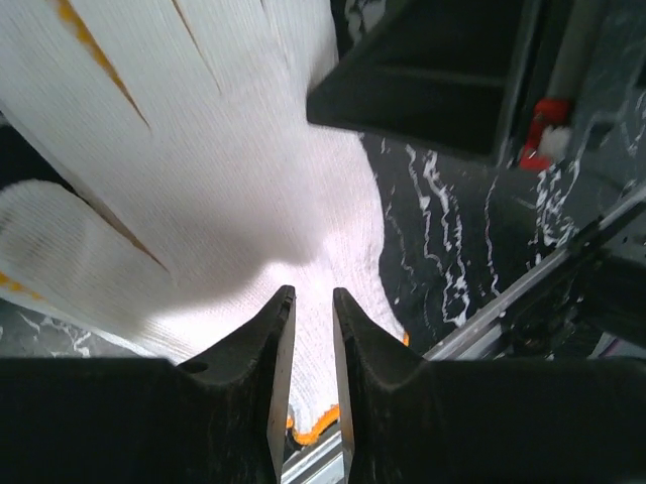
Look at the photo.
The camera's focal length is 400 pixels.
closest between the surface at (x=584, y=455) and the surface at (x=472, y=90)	the surface at (x=584, y=455)
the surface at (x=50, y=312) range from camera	13.4 centimeters
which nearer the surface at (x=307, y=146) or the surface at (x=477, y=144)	the surface at (x=477, y=144)
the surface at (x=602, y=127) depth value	10.0 centimeters
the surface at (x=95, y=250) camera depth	13.6 centimeters
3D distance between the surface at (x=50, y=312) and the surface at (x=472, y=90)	15.6 centimeters
